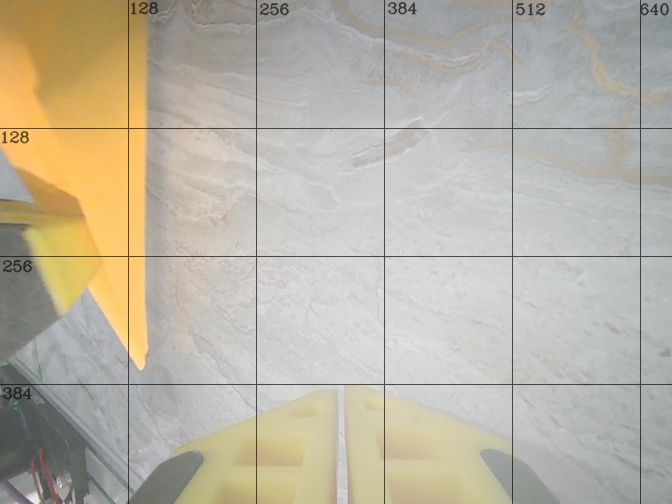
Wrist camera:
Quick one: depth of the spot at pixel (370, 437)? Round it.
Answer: 0.07 m.
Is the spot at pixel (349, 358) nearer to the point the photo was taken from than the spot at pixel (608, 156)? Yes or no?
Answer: No.
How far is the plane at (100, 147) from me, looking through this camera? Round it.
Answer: 0.16 m.
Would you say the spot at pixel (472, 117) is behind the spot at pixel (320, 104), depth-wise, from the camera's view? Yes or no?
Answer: No.
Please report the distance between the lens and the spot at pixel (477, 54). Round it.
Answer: 0.09 m.
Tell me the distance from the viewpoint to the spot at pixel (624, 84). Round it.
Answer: 0.08 m.
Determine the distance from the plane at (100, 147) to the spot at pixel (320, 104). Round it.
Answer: 0.10 m.
